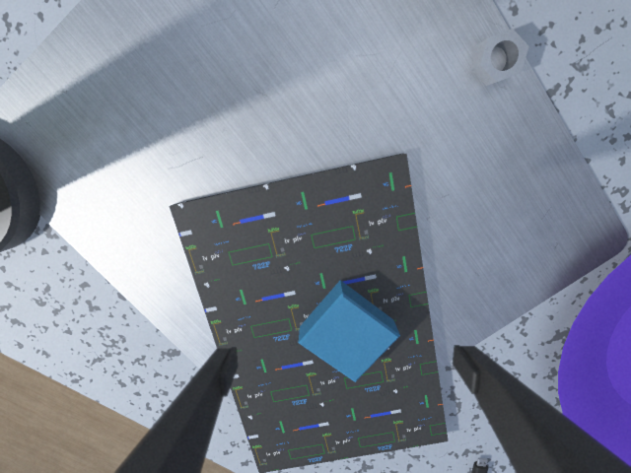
The block at (348,331) lies at roughly 230 millimeters from the camera.
The distance from the camera to the book at (283,278) comes out to 246 millimeters.
Pixel (1,423) and the book at (283,278) are 1834 millimeters apart.
The range from the camera to pixel (234,273) is 246 millimeters.
The distance of pixel (373,331) from the block at (348,331) is about 17 millimeters.
Pixel (356,229) lies at roughly 237 millimeters from the camera.
In camera coordinates, pixel (357,354) has a depth of 235 millimeters.
Measured from the camera, the closer of pixel (80,345) and pixel (1,423) is pixel (80,345).
